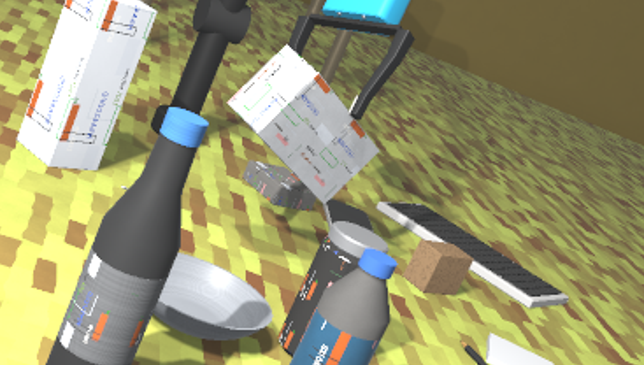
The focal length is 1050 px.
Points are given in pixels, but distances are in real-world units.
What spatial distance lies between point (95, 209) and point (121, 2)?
0.235m

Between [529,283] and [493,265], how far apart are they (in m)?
0.058

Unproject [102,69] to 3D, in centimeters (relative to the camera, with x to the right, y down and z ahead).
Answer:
(-25.2, -13.0, 121.4)

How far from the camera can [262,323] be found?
991mm

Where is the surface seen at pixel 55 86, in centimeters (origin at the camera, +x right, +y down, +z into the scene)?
(-31.0, -11.1, 122.4)

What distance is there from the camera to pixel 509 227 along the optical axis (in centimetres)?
196.5

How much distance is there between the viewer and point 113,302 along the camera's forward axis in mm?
748

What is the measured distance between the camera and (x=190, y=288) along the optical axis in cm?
104.2

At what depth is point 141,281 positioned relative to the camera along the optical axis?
747 millimetres

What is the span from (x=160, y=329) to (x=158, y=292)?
0.645ft

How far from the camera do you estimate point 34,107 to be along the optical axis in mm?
1246

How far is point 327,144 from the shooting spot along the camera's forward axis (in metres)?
1.185

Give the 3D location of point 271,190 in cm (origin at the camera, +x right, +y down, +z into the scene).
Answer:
(-7.1, 1.1, 147.0)

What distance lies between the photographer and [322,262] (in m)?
0.996

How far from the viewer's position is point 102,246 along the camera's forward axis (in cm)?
74.6
